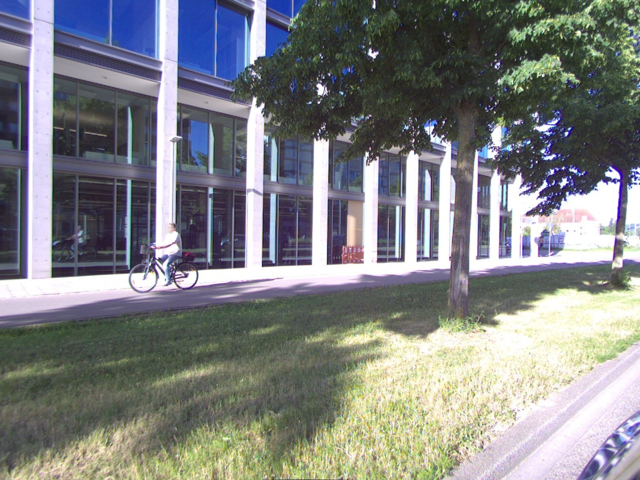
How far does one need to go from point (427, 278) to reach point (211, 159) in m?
11.3

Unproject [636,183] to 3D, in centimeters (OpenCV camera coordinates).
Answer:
(1026, -179, 1323)

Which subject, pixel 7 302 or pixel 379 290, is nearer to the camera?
pixel 7 302

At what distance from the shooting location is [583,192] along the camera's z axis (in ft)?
51.3

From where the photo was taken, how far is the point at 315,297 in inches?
380

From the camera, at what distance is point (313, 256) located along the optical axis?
19.0m

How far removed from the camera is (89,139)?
2460 cm

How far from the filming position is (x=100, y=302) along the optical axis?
8182mm

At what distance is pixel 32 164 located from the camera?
11126 mm

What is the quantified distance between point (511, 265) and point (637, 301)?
14.7 meters

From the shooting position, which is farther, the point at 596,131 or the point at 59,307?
the point at 596,131

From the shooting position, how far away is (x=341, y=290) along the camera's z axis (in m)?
10.9

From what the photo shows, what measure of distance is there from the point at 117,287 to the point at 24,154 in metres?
6.16

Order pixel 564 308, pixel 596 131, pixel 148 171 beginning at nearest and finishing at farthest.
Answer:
pixel 564 308 < pixel 596 131 < pixel 148 171

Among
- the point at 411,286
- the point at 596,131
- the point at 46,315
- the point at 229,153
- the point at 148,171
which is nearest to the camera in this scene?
the point at 46,315

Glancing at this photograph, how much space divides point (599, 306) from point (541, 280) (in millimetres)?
5988

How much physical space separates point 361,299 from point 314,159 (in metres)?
11.1

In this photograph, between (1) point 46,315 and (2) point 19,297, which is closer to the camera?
(1) point 46,315

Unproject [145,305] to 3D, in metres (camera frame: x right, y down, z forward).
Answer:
(-3.58, 1.29, 8.04)

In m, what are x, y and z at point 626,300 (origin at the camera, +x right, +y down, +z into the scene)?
(6.86, 1.31, 9.16)

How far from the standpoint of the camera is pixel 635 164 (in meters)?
14.3

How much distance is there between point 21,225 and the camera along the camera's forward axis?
13736mm

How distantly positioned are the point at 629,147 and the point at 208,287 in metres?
13.6
